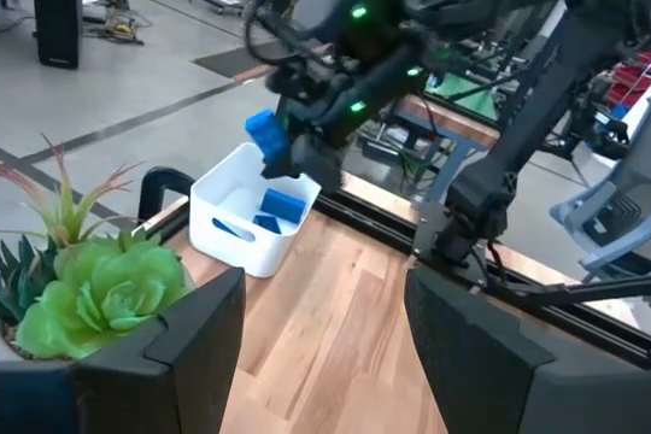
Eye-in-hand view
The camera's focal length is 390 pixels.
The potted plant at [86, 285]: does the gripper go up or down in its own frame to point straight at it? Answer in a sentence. Move down.
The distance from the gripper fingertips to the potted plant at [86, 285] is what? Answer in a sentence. I estimate 6.9in.
